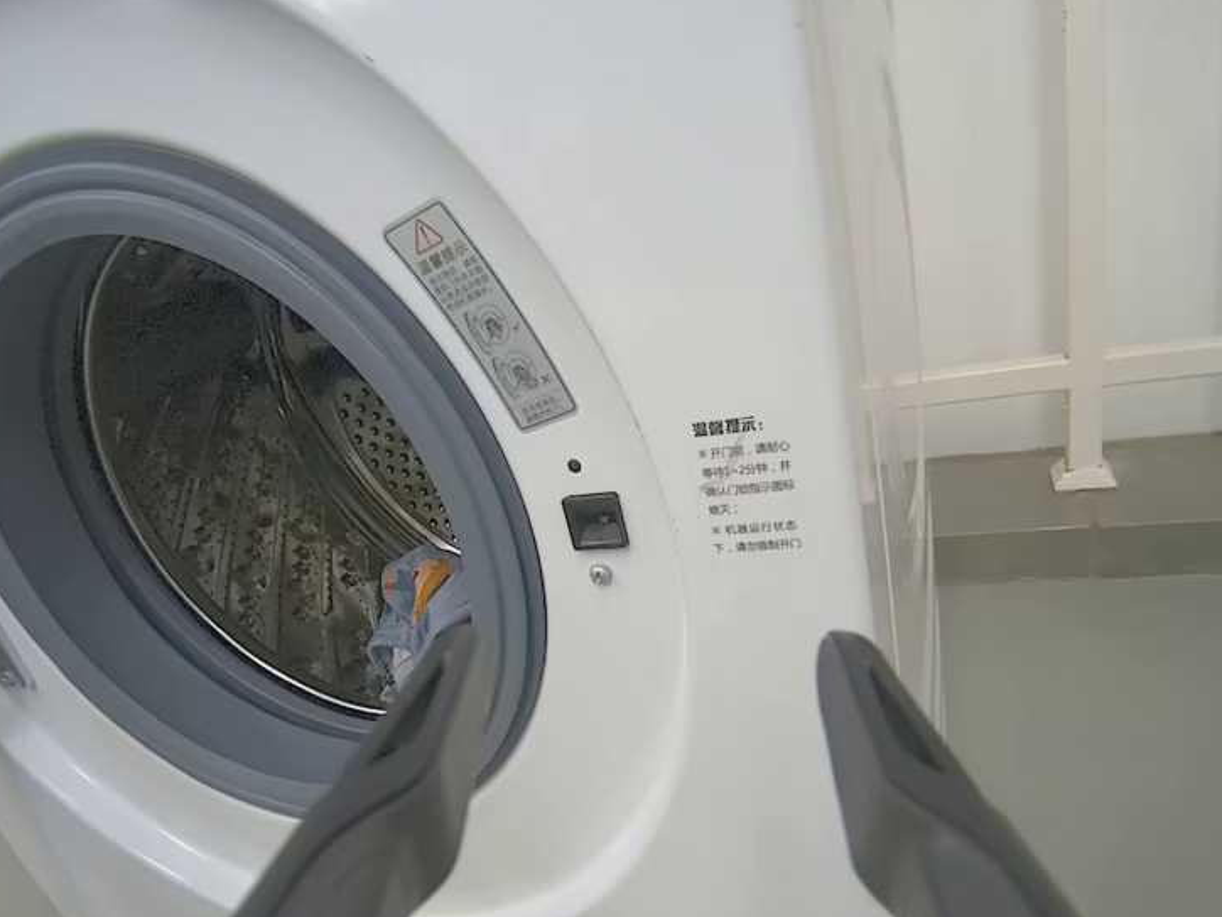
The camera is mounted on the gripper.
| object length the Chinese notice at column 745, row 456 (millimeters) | 44 |
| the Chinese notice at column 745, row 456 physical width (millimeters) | 30 |
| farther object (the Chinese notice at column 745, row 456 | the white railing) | white railing |
